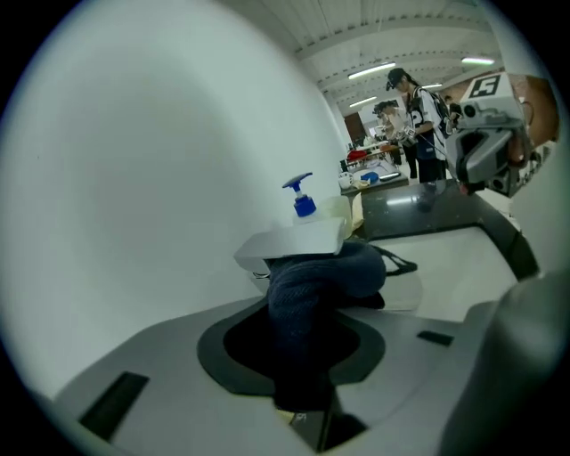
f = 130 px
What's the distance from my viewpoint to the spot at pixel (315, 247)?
Roughly 95 mm.
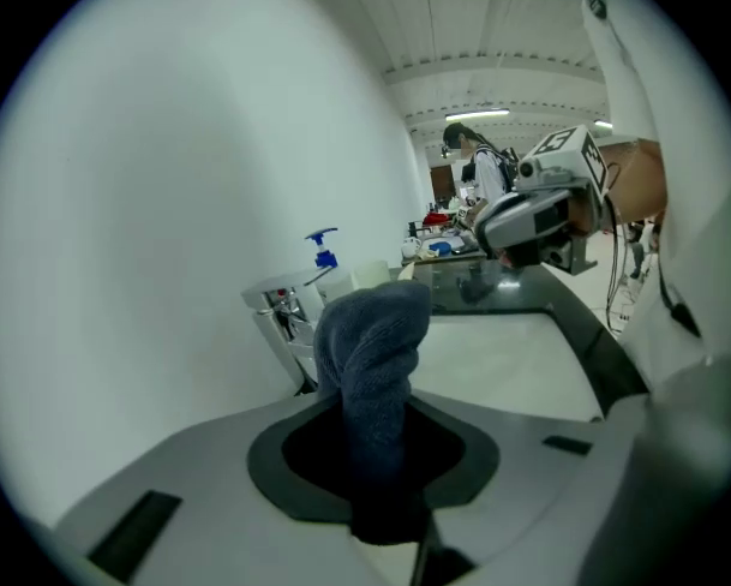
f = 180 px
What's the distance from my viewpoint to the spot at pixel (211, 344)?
Roughly 167 mm.
